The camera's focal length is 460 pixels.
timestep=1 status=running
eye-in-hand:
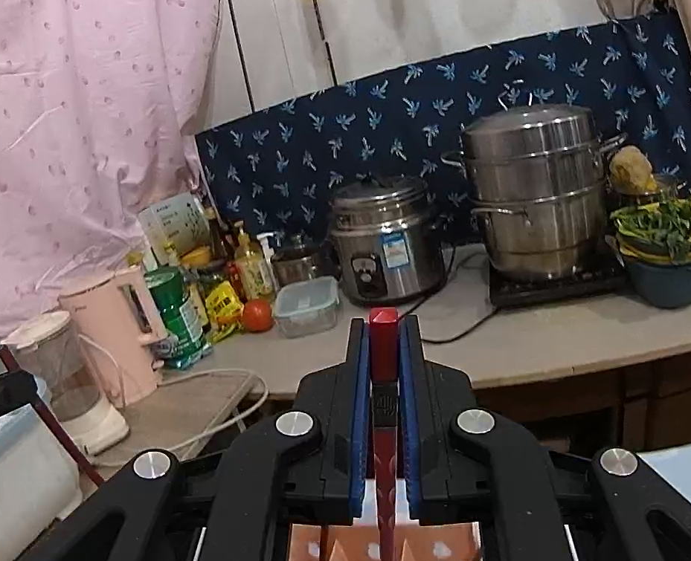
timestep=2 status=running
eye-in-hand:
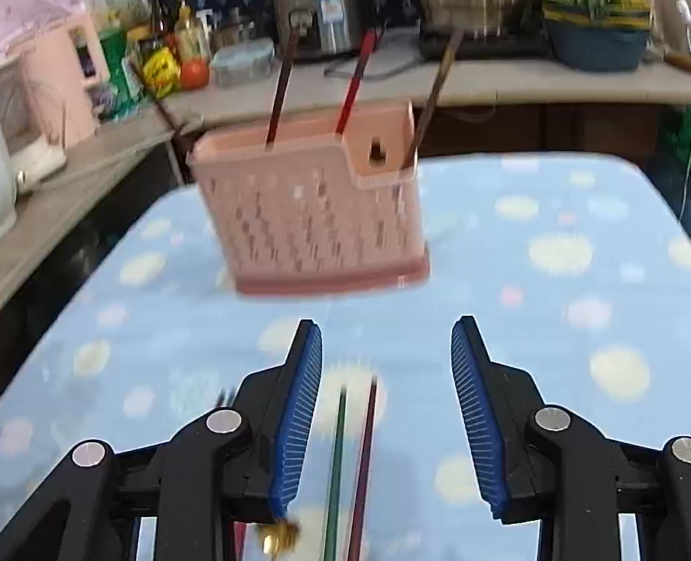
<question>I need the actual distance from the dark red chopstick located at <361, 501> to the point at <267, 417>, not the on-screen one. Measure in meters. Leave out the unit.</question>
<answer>0.207</answer>
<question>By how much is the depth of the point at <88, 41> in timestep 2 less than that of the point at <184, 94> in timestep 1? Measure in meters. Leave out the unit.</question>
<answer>0.526</answer>
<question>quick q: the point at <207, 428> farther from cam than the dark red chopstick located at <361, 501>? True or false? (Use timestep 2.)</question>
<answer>False.</answer>
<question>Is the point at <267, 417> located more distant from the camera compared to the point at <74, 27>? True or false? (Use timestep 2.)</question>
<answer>False.</answer>
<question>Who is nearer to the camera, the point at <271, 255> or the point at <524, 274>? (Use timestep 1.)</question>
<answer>point at <524, 274></answer>
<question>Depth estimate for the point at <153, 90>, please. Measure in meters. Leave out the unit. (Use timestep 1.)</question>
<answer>1.096</answer>
